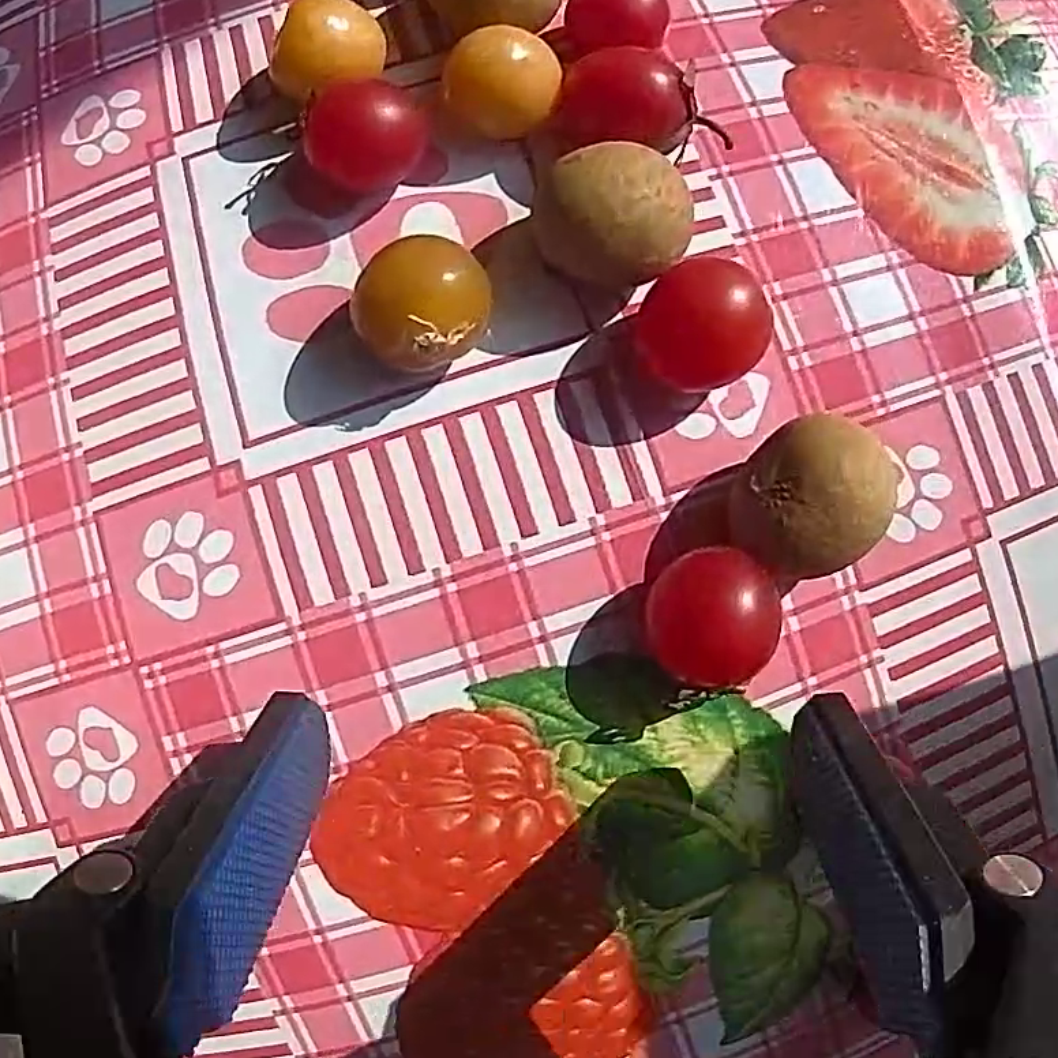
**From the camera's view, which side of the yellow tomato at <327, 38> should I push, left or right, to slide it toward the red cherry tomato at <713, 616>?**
Left

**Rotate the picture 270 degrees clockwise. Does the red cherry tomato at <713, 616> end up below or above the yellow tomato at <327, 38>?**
Above

